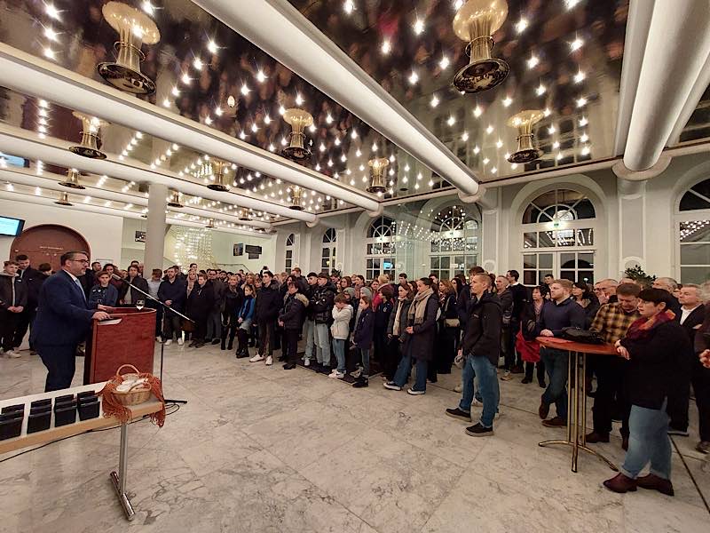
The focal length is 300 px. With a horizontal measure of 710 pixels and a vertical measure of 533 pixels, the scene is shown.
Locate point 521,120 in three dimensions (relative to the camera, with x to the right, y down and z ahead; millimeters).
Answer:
(2714, -2381, 4973)

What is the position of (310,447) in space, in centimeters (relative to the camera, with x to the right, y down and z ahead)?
(-40, 161, 271)

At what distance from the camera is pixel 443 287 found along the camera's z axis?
202 inches

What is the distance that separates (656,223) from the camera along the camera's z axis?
23.0ft

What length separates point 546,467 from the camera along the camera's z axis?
2.52m

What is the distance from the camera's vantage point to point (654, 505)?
2113 millimetres

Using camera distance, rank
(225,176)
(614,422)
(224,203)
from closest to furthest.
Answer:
1. (614,422)
2. (225,176)
3. (224,203)

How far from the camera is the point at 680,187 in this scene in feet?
22.9

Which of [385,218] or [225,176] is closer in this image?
[225,176]

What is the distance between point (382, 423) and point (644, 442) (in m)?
2.08

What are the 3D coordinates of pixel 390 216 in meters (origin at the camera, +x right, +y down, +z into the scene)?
(1.31, -1.87, 11.40)

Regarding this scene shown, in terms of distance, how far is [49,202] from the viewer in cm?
1149

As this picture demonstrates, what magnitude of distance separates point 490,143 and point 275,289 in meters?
4.93

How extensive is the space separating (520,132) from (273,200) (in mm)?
8114

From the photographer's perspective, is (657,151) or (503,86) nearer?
(503,86)

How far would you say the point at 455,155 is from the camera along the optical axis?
6559 millimetres

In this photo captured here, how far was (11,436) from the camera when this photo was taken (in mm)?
1512

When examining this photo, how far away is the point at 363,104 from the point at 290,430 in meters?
3.87

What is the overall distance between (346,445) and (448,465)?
882 mm

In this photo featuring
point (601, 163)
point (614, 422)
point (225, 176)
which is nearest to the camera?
point (614, 422)

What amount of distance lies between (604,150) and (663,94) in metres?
3.31

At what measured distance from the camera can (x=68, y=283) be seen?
2818 millimetres

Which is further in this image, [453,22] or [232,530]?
[453,22]
